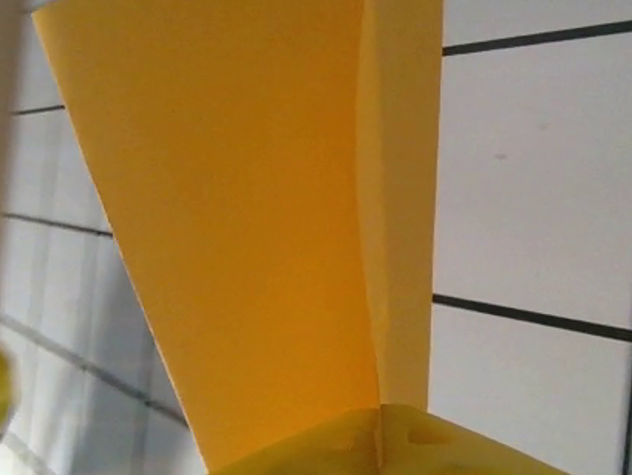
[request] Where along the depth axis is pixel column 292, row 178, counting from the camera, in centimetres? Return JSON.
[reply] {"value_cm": 10.5}
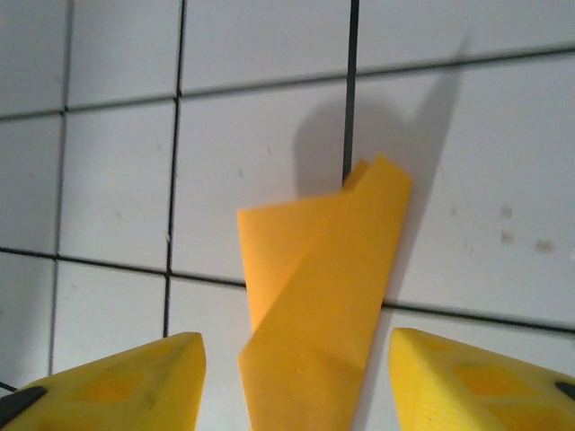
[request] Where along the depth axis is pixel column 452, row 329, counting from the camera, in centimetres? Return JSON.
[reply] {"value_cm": 14.0}
